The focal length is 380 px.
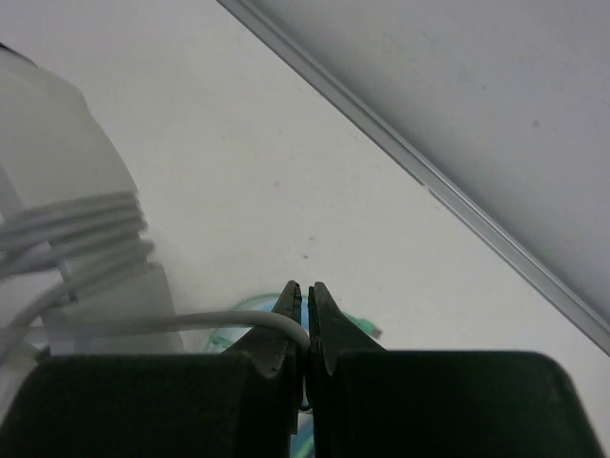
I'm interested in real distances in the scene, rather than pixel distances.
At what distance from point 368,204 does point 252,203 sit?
16.3 centimetres

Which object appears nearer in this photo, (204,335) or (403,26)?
(204,335)

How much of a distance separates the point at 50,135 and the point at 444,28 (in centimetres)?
47.3

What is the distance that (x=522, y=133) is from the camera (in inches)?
18.82

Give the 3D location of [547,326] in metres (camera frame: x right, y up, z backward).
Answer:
(0.338, -0.135, -0.526)

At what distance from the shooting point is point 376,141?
583 mm

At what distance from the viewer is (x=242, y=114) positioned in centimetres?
53.5

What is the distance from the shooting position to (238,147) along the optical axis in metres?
0.518

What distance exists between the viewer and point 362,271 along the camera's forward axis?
497mm

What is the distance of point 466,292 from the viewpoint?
0.518 meters

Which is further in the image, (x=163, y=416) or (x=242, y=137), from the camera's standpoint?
(x=242, y=137)

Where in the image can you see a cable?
(225, 318)

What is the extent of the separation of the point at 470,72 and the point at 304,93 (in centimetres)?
23.4

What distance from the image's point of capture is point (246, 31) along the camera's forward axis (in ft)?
1.922

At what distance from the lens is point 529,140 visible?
478 millimetres

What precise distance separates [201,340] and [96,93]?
359 millimetres

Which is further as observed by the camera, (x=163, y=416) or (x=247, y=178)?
(x=247, y=178)

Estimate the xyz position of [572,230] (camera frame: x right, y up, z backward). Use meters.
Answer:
(0.367, 0.002, -0.518)
